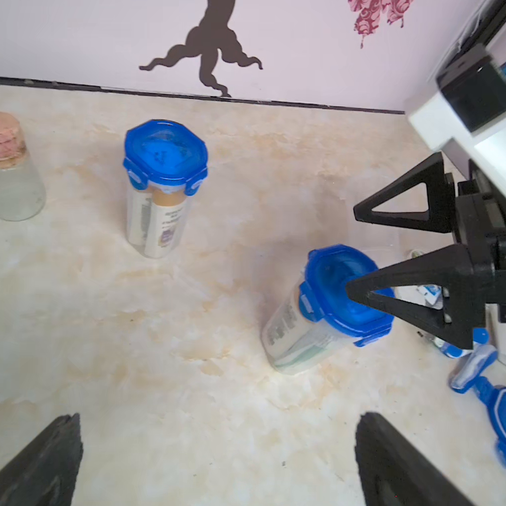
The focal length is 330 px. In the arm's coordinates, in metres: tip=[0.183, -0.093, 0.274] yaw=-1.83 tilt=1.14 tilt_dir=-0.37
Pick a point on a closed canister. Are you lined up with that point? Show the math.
Closed canister: at (291, 326)
Spot straight below the gripper: (151, 494)
Gap right in the picture ≈ 0.120 m
Gap up in the picture ≈ 0.127 m
Picture right, in the arm's axes = (cos(yaw), sin(yaw)) = (cos(-1.83), sin(-1.83)) = (-0.256, -0.967)
Picture up, in the arm's axes = (-sin(yaw), cos(yaw)) = (0.967, -0.256)
Move = gap right · picture right + gap up · picture up = 0.120 · (-0.256, -0.967) + 0.127 · (0.967, -0.256) = (0.092, -0.149) m
Goal = tip + move = (0.183, -0.093) + (0.092, -0.149) = (0.275, -0.242) m
Distance to move = √(0.092² + (-0.149)²) = 0.175 m
Lined up (within 0.02 m)? 0.175 ≥ 0.02, so no
